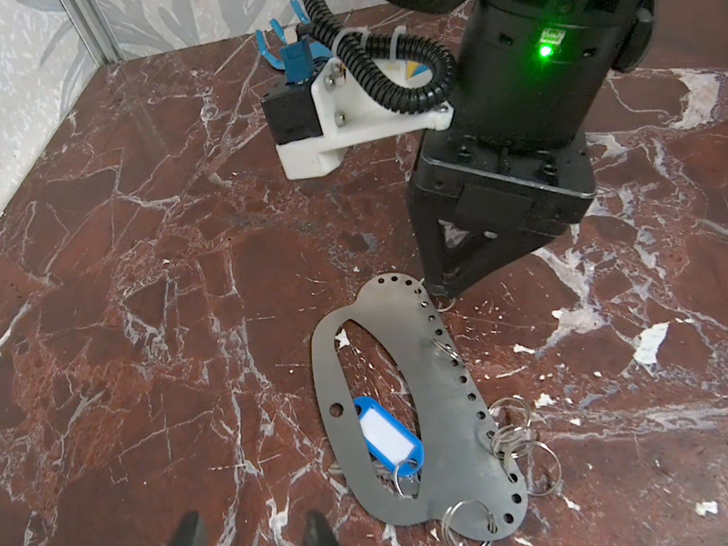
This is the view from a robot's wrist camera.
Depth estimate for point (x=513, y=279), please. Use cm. The distance between the lens and point (x=513, y=279) is 31.2 cm.
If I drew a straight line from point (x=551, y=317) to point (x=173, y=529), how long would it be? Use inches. The Euclidean distance from point (x=551, y=317) to point (x=173, y=529) measures 9.5 in.
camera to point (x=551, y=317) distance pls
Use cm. Point (x=551, y=317) has a depth from the camera of 29.5 cm.
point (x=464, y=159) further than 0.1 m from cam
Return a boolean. True
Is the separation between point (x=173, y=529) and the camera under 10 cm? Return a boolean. False
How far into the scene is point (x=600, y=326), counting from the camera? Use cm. The distance from the camera to point (x=600, y=326) is 28.9 cm.
